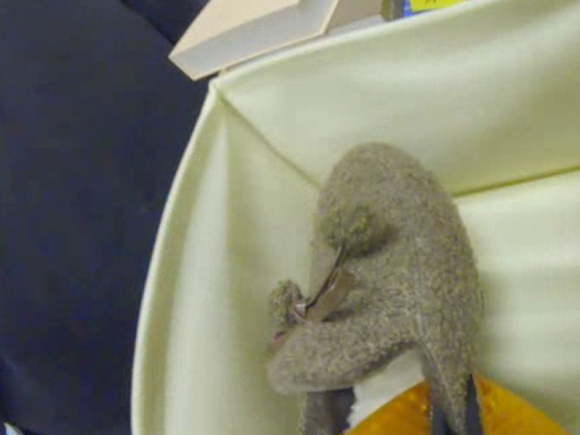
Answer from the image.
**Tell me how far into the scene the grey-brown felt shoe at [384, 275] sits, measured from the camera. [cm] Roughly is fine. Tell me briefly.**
Seen from the camera, the grey-brown felt shoe at [384, 275] lies at a depth of 14cm.

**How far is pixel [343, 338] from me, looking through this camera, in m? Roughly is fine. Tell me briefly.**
Pixel [343, 338] is at a depth of 0.14m.

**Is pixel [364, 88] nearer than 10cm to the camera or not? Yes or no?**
No.

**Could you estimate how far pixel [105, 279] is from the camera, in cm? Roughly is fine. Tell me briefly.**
The distance between the lens and pixel [105, 279] is 80cm.

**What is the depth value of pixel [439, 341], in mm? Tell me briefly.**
Pixel [439, 341] is at a depth of 123mm.

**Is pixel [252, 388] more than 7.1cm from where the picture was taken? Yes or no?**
Yes.

